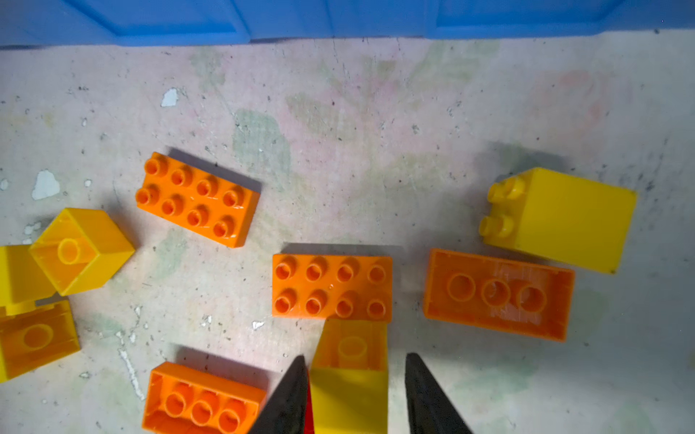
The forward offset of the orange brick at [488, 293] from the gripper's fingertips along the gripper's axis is three centimetres.
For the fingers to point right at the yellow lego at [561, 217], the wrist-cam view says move up.
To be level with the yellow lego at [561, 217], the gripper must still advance three centimetres.
